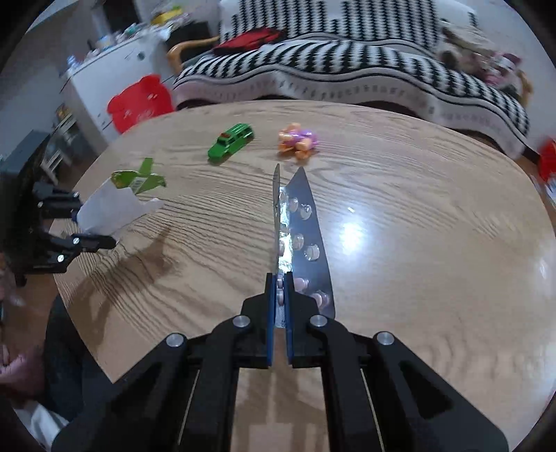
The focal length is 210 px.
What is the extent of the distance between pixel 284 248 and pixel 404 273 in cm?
11.4

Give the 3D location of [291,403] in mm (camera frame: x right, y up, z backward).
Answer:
(9, -136, -124)

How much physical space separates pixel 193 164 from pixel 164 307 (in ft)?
0.722

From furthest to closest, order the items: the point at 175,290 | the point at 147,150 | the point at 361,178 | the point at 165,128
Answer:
1. the point at 165,128
2. the point at 147,150
3. the point at 361,178
4. the point at 175,290

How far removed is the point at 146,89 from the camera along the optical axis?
2.470 feet

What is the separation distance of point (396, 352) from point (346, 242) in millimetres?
142

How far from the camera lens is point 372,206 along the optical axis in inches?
8.28

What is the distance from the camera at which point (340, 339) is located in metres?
0.066

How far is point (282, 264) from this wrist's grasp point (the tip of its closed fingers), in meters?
0.017

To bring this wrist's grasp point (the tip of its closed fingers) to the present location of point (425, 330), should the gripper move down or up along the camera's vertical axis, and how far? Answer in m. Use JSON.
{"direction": "down", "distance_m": 0.050}

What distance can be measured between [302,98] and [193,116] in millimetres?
432

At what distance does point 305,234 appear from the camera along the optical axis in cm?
14.6

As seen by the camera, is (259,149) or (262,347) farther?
(259,149)

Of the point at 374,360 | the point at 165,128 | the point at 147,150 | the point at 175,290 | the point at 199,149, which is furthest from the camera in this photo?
the point at 165,128

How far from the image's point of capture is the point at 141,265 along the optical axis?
0.720 ft

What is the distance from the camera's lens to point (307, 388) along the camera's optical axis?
13.0 cm

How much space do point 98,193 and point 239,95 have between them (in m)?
0.797

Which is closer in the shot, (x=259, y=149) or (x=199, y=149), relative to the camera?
(x=259, y=149)

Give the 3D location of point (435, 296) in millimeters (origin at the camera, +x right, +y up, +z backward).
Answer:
(140, -61, -147)

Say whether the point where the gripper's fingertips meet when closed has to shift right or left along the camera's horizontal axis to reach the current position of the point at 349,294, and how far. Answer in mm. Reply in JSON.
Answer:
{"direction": "right", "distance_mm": 58}

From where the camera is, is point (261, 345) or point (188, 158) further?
point (188, 158)

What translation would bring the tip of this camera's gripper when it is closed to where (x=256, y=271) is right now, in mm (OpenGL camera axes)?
(-22, -4, -64)

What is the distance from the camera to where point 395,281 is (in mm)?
164

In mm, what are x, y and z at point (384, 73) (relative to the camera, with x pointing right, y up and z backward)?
(339, 497, -490)

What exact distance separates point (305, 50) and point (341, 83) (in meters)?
0.208

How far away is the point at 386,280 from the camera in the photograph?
16.6 centimetres

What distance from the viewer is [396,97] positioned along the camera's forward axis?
1.743 feet
